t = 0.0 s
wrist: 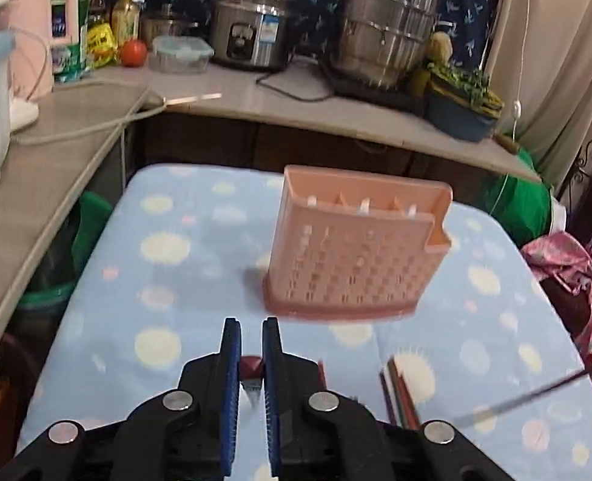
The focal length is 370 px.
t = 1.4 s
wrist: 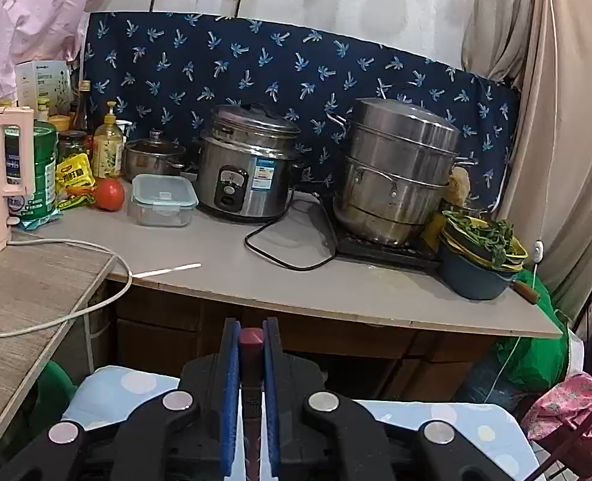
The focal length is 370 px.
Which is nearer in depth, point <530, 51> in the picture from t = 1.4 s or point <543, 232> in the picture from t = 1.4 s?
point <530, 51> in the picture from t = 1.4 s
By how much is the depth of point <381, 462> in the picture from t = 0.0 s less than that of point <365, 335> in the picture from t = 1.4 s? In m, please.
0.770m
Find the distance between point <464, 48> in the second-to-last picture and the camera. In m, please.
1.108m
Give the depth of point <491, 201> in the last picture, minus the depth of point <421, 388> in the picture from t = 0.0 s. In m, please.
0.755m
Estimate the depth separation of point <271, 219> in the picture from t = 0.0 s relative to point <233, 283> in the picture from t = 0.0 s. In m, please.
0.109m
